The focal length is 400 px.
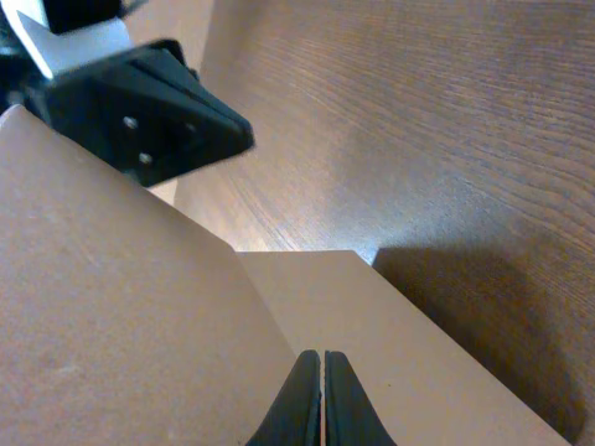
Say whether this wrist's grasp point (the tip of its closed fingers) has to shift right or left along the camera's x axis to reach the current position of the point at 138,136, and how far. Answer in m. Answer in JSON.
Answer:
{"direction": "left", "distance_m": 0.093}

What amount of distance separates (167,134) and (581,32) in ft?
0.722

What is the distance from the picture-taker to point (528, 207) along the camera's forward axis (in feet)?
0.671

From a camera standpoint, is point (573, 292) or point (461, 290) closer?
point (573, 292)

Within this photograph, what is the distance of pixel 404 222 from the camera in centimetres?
28.6

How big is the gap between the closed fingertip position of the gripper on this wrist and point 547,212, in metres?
0.163

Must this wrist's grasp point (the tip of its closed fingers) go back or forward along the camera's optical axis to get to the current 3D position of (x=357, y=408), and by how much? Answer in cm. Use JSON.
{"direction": "back", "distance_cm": 3.0}

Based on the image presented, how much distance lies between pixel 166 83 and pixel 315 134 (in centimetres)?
21.5

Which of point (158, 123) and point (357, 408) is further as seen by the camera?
point (158, 123)

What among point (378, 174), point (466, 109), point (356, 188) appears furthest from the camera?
point (356, 188)

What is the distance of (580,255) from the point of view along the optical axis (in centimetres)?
18.1

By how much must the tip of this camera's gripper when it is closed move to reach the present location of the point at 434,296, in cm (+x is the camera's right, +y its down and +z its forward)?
(8.3, 1.3, 16.1)

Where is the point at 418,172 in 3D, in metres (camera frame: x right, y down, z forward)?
(0.085, -0.035, 0.278)

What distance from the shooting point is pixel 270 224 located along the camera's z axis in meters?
0.485

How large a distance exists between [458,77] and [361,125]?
0.101m

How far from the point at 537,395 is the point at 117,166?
255 mm

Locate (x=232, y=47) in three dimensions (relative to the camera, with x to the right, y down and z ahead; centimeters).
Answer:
(-10.8, -29.5, 68.2)

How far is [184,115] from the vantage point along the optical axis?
20.4cm

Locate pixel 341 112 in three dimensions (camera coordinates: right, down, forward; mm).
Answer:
(41, -103, 371)

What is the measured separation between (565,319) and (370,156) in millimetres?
188

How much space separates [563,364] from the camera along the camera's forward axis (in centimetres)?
18.3

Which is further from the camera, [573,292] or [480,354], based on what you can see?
[480,354]

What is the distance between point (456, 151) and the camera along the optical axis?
250mm

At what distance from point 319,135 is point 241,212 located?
214 millimetres

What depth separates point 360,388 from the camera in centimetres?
7.2

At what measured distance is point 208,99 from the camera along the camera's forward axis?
0.208m

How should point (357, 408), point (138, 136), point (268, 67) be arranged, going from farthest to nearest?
1. point (268, 67)
2. point (138, 136)
3. point (357, 408)
